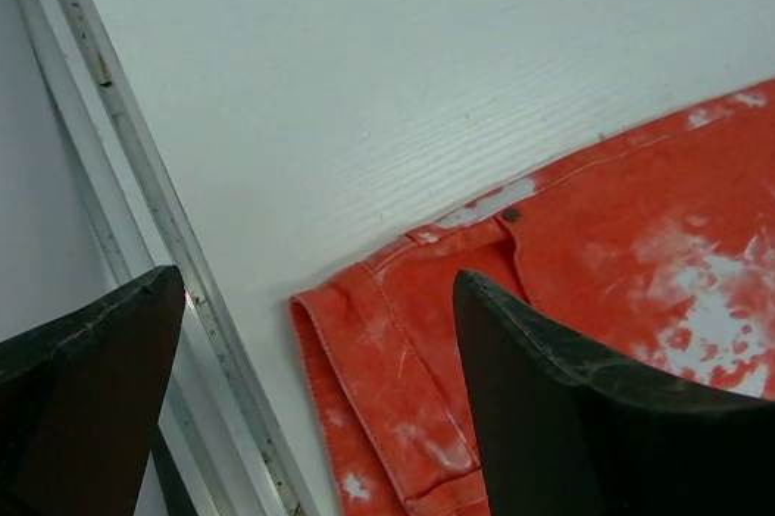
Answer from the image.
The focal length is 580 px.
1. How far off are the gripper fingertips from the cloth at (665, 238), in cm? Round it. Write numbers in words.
twenty-two centimetres
